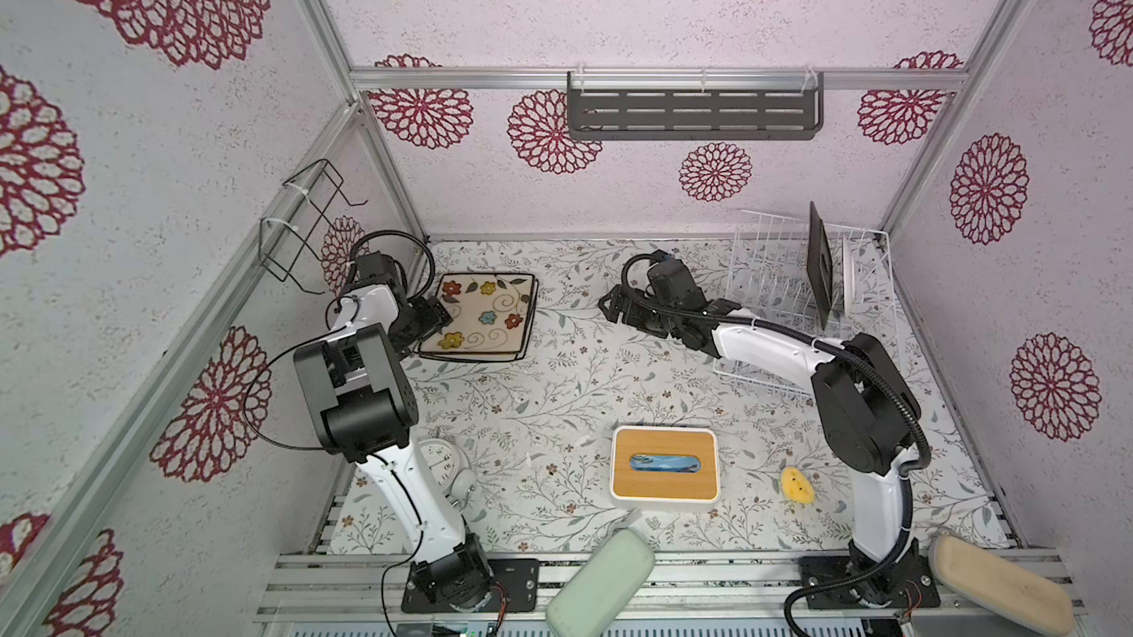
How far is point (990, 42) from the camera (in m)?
0.88
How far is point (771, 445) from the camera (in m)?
0.90
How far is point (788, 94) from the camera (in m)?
0.99
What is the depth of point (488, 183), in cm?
114.5
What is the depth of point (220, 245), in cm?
66.8
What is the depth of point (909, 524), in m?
0.61
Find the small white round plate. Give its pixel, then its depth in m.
(849, 272), 0.989 m
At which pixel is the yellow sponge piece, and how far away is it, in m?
(795, 485), 0.833 m
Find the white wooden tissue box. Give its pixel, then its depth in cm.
(649, 465), 85.4 cm
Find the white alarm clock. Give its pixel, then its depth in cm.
(448, 465), 83.7 cm
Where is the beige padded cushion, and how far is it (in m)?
(971, 571), 0.748 m
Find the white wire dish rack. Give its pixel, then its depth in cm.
(832, 284), 107.2 cm
